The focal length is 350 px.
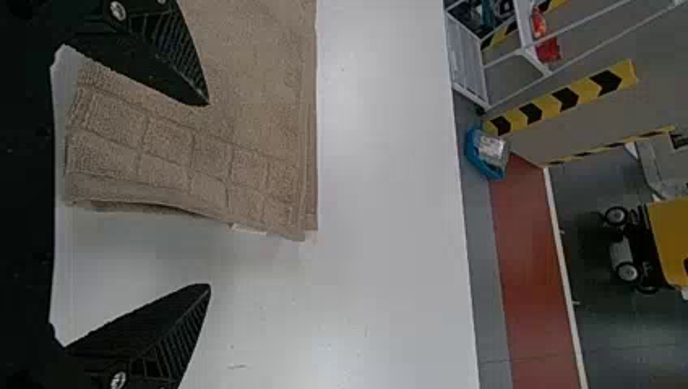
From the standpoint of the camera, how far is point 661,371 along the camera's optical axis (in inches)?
130.87

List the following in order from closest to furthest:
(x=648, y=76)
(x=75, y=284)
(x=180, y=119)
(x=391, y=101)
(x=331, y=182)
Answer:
(x=75, y=284), (x=180, y=119), (x=331, y=182), (x=391, y=101), (x=648, y=76)

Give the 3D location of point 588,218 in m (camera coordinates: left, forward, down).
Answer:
(-2.176, 3.182, 0.228)

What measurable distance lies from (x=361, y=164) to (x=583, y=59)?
202.6 centimetres

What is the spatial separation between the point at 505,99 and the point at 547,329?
1.44 metres

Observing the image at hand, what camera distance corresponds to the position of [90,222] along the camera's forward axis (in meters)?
0.20

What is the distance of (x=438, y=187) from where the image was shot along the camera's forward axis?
1.376 feet

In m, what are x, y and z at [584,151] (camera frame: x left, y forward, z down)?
(-1.623, 2.406, -0.286)

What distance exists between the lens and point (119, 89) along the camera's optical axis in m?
0.21

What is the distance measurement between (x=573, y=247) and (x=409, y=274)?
3.00 meters

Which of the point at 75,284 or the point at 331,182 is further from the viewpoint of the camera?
the point at 331,182

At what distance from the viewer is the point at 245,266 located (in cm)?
25.3

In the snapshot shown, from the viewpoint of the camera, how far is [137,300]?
0.673ft

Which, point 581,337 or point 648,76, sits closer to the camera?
point 648,76

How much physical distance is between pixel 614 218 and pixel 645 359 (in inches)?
50.11

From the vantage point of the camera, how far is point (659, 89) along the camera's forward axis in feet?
5.76

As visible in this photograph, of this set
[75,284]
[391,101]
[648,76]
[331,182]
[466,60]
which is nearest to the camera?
[75,284]

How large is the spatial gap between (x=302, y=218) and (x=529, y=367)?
7.091ft

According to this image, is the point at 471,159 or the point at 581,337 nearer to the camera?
the point at 471,159

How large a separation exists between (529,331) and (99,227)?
231.1 centimetres

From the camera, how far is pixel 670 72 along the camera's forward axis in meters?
1.64

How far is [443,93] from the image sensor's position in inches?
18.99

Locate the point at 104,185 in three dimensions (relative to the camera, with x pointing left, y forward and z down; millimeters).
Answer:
(137, 196, -4)
